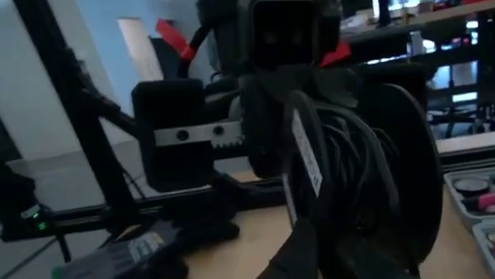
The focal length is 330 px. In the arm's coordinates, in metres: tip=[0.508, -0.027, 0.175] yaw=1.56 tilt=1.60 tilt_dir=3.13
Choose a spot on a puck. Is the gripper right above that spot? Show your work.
Puck: pixel (471, 187)
Going straight down, the gripper lands: below the image
Error right in the image ≈ 0.194 m
Error up in the image ≈ 0.290 m
Image right, in the arm's axes = (cos(yaw), sin(yaw)) = (cos(1.56), sin(1.56)) = (0.011, 1.000)
Image up, in the arm's axes = (-sin(yaw), cos(yaw)) = (-1.000, 0.011)
Move = error right × image right + error up × image up = 0.194 × (0.011, 1.000) + 0.290 × (-1.000, 0.011) = (-0.288, 0.197) m
Goal = tip + move = (0.508, -0.027) + (-0.288, 0.197) = (0.220, 0.170) m
Distance to move = √((-0.288)² + 0.197²) = 0.349 m
Lined up (within 0.02 m)? 0.349 ≥ 0.02, so no
